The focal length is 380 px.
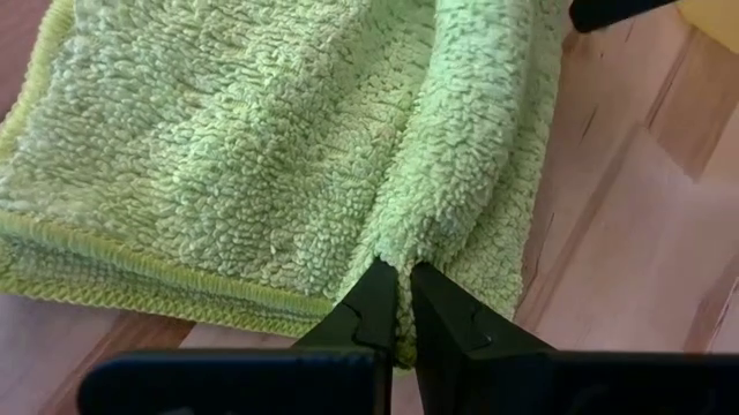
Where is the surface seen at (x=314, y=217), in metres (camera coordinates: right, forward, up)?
(-0.016, 0.105, -0.002)

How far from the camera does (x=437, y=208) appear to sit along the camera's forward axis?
0.094 m

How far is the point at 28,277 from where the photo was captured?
0.085 meters

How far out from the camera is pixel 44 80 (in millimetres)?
85

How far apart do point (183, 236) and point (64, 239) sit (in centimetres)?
2.4

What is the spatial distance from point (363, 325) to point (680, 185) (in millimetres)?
140

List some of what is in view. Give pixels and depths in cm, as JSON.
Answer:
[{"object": "towel", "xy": [397, 249], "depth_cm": 9.5}]

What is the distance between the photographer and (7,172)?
0.270 ft

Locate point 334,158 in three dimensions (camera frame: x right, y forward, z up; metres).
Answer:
(-0.011, 0.107, 0.015)

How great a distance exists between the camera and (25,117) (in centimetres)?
8.4

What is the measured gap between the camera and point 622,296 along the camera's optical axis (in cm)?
13.2

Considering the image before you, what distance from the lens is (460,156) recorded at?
96 mm

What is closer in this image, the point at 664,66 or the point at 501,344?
the point at 501,344

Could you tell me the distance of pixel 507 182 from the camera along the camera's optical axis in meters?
0.110

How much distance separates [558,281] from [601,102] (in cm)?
6.4

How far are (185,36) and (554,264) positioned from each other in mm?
130

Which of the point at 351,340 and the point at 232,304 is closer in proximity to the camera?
the point at 351,340

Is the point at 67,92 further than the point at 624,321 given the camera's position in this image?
No
